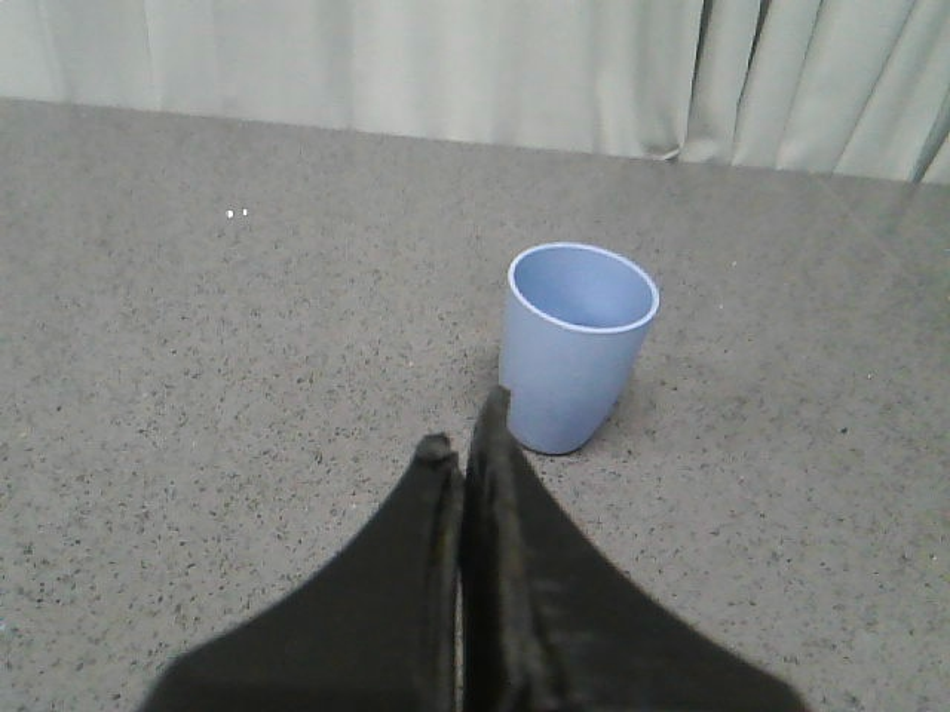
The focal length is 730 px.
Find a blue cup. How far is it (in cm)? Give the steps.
Position in the image: (582, 304)
Endpoints: (568, 452), (587, 245)
Size in pixels = √((587 - 568)² + (452 - 245)²) = 208 px
True size ≈ 11.8 cm
Distance = focal length · true size / size in pixels = 730 · 11.8 / 208 = 41.4 cm
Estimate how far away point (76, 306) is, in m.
0.47
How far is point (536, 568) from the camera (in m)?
0.08
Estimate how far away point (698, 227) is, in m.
0.66
